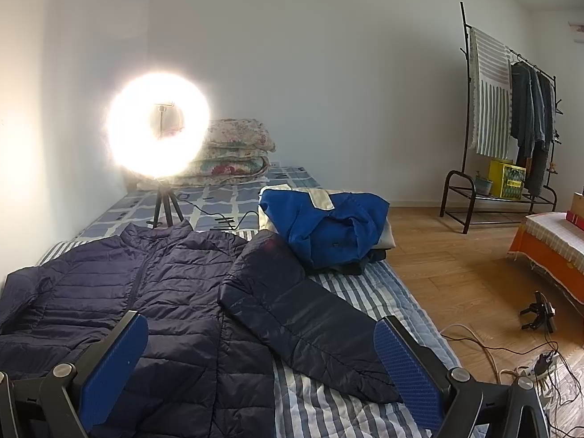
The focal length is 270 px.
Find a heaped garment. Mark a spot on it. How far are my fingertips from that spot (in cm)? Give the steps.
Where the fingertips would meet: at (259, 304), depth ≈ 12.9 cm
Heaped garment: at (328, 223), depth ≈ 60.4 cm
Forward = object depth − fingertip depth = 60.4 − 12.9 = 47.5 cm
Right of the fingertips ≈ 15.9 cm
Down from the fingertips ≈ -5.1 cm
Total distance = √(forward² + right² + down²) = √(47.5² + 15.9² + (-5.1)²) = 50.3 cm
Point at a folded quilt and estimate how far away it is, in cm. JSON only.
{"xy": [239, 156], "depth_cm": 131.1}
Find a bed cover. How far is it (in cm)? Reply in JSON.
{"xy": [346, 427], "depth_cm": 26.3}
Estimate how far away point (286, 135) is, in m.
1.701
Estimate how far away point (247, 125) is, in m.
1.281
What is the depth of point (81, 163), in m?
0.810
